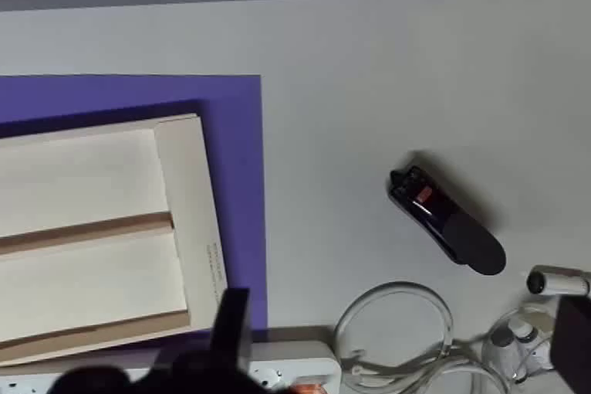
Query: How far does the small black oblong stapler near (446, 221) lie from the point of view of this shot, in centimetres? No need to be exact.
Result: 51cm
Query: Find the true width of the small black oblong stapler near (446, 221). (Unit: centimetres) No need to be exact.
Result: 4cm
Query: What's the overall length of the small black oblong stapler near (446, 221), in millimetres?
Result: 135mm
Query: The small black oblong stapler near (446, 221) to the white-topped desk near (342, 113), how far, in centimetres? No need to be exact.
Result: 13cm
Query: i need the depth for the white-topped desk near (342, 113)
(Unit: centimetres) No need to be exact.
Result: 49cm
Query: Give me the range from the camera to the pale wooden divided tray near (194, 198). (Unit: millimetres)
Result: 471mm
